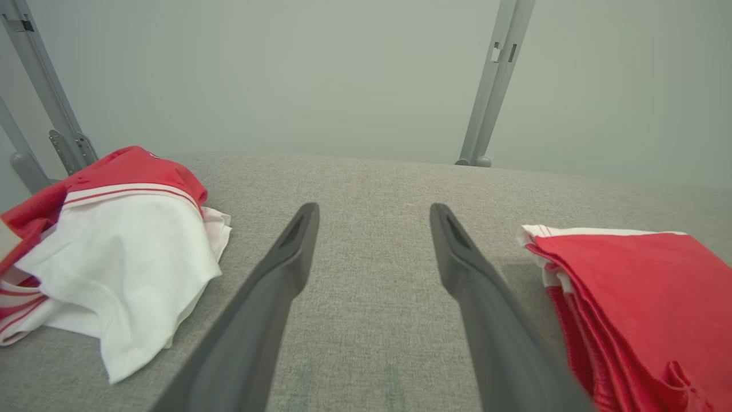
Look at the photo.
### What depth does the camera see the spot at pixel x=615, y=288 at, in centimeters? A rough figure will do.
15 cm

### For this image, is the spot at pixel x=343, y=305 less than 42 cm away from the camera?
Yes

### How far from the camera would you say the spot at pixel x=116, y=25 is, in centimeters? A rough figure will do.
55 cm

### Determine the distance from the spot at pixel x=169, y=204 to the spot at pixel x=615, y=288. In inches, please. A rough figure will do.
11 in

